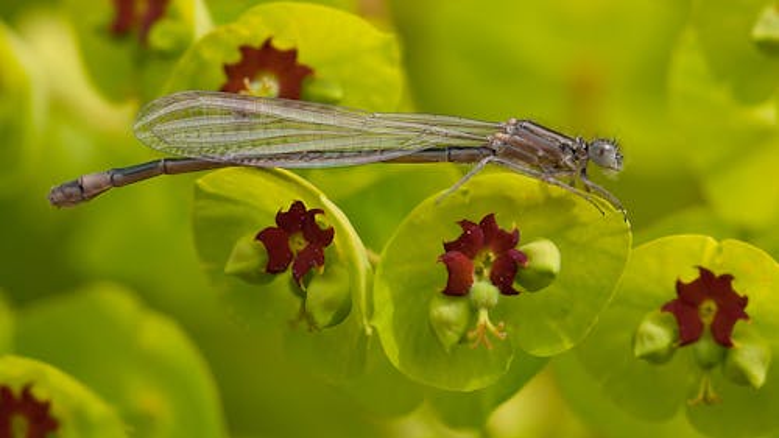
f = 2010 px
1. Camera distance of the damselfly?
~11.6 cm.
2. Depth estimate for the green seed pod at <329, 298>, please.
~10.8 cm.
3. i need the depth for the green bract at <519, 314>
~11.1 cm.
4. Length of the straight line joining the green seed pod at <329, 298> and the red flower at <267, 72>?
~1.7 cm.
5. Give the depth of the red flower at <267, 72> relative to the camera.
~11.8 cm.
6. what depth is pixel <683, 314> at
~11.0 cm.
7. Estimate the distance from the camera to pixel <237, 130>.
~11.6 cm.
